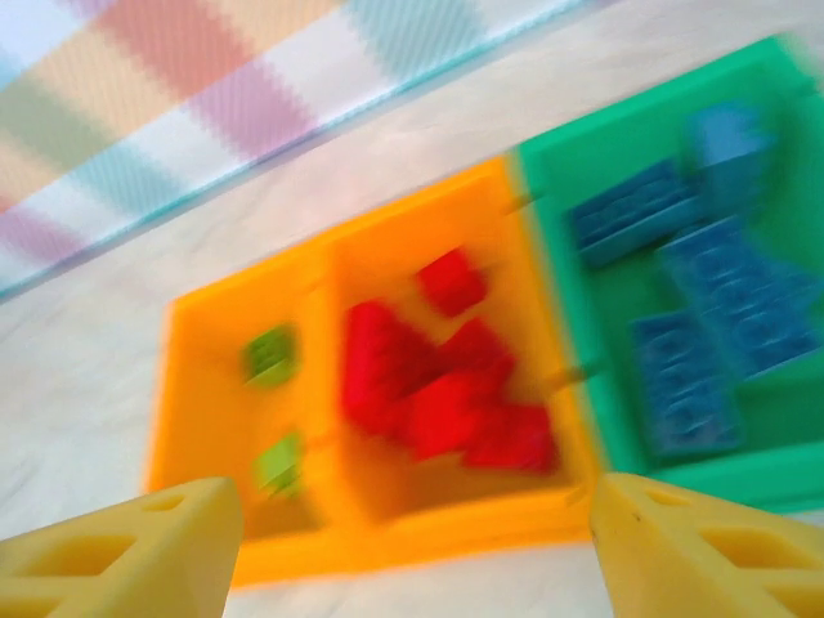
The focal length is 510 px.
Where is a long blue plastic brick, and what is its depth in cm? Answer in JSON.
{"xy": [748, 308], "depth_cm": 21.6}
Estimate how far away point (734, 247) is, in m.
0.23
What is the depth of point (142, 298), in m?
0.51
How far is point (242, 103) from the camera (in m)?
0.46
